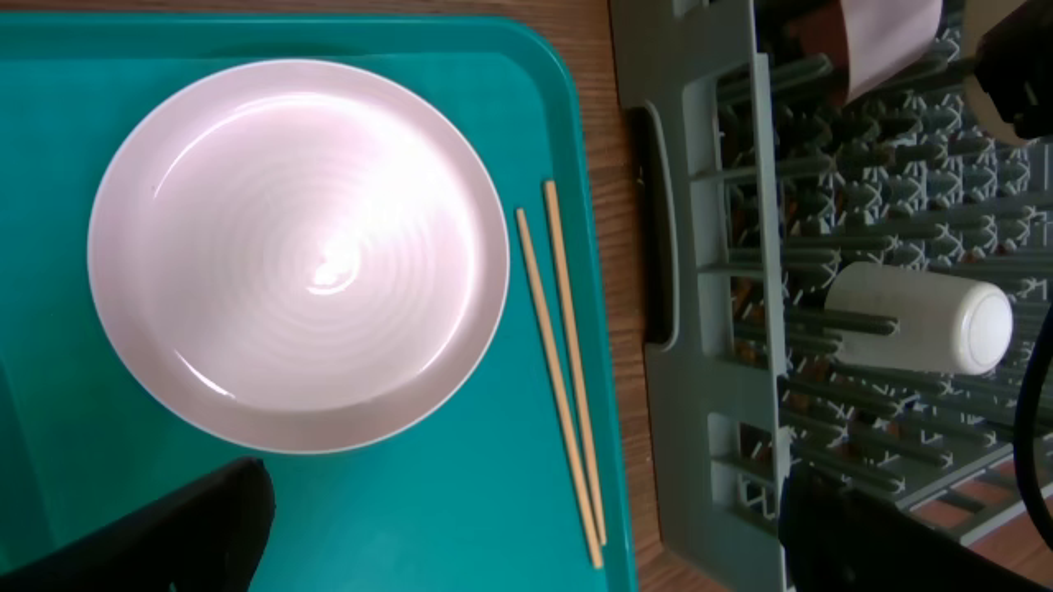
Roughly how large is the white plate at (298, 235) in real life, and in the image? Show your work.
Actual size: about 17.9 cm
Edge pixels: (297, 61), (297, 451)
Size in pixels = 451 - 61 = 390 px
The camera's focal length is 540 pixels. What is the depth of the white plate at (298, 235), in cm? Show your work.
Depth = focal length * actual size / size in pixels = 540 * 17.9 / 390 = 24.8 cm
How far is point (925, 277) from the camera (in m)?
0.33
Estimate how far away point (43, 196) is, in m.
0.22
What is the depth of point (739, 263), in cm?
28.7
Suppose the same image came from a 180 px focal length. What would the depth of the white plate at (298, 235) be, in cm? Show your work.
Depth = focal length * actual size / size in pixels = 180 * 17.9 / 390 = 8.3 cm
